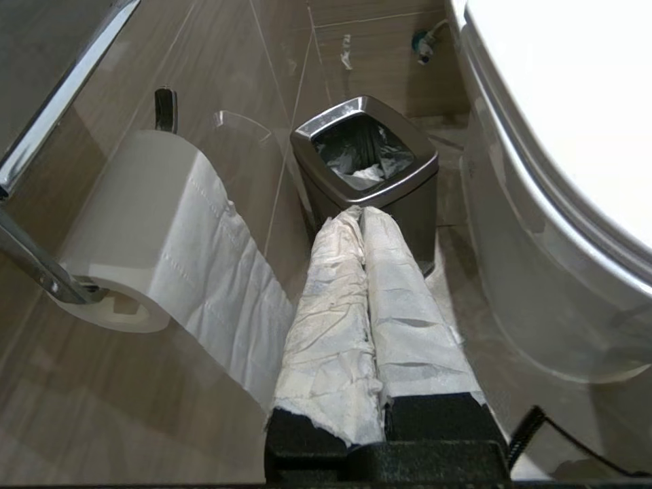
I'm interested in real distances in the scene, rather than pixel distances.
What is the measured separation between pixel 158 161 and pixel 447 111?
101.7 centimetres

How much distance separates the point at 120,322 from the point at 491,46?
503 mm

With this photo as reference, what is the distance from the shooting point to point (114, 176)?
0.771ft

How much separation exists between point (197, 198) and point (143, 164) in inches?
1.33

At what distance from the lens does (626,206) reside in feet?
1.196

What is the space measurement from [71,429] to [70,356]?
0.150ft

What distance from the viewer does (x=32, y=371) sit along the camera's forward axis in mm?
242

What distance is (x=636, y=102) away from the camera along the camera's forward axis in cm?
42.5

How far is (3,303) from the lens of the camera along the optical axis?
0.226 m

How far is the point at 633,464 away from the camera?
0.627m

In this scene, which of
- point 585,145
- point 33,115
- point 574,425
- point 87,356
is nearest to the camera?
point 33,115

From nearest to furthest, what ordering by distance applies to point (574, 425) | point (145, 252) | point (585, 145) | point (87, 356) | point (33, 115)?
point (33, 115), point (145, 252), point (87, 356), point (585, 145), point (574, 425)

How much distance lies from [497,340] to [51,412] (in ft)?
2.297

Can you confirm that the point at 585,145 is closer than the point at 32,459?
No

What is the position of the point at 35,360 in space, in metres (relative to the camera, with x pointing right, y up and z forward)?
(-0.166, -0.067, 0.244)

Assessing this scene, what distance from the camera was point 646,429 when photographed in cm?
64.9

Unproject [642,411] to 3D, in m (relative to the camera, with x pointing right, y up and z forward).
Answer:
(0.477, -0.253, 0.664)

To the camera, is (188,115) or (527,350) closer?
(188,115)

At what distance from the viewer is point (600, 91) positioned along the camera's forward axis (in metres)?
0.442

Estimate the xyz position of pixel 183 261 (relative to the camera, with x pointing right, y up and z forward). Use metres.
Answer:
(-0.077, -0.009, 0.235)

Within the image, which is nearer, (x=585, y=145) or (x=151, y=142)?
(x=151, y=142)

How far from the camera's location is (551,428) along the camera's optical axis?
26.52 inches

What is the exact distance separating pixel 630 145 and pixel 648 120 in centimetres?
3.8
